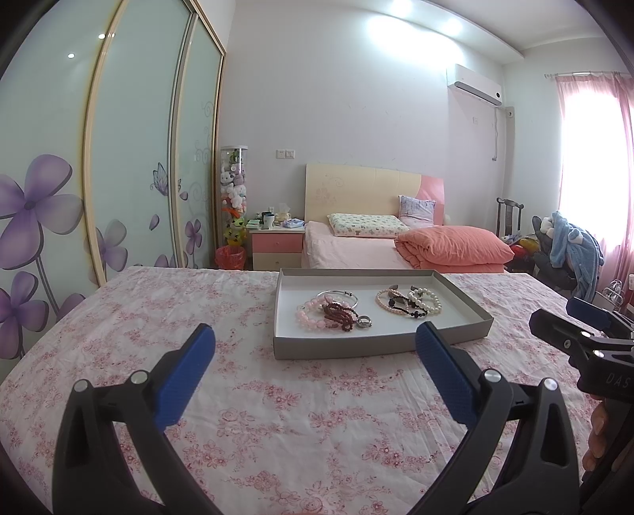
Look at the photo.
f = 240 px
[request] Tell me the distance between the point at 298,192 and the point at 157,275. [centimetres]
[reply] 194.4
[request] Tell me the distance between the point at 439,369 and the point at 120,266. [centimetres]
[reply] 121.6
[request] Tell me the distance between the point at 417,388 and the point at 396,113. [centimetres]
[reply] 257.5
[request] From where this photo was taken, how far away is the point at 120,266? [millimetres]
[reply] 847
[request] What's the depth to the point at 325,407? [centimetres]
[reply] 21.0
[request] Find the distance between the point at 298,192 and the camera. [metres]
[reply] 2.279
